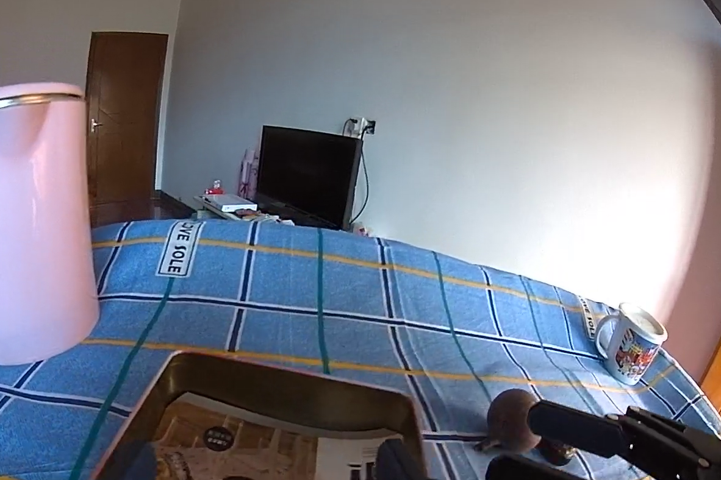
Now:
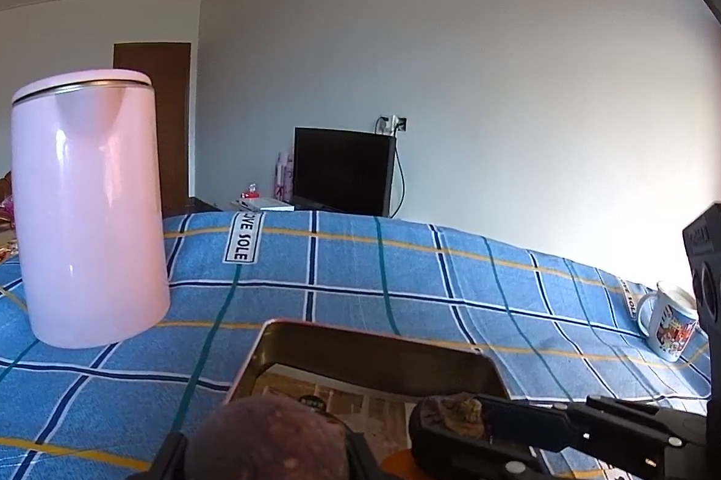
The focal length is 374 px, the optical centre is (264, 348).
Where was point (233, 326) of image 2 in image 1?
[155, 346]
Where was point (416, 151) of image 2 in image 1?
[383, 153]
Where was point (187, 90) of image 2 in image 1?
[160, 82]
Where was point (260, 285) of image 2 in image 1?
[190, 301]
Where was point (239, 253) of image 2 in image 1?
[173, 265]
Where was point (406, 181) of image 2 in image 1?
[371, 183]
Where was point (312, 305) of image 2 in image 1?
[240, 323]
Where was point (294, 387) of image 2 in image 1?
[204, 418]
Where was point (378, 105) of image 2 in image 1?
[348, 107]
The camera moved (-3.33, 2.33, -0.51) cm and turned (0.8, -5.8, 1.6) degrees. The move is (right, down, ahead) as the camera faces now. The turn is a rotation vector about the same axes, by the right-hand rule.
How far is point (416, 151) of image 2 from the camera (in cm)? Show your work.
In image 1: (383, 153)
Lens distortion: too large to triangulate
Depth by eye ≈ 144.6 cm
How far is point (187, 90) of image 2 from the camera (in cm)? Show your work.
In image 1: (160, 82)
Lens distortion: too large to triangulate
Depth by eye ≈ 347.2 cm
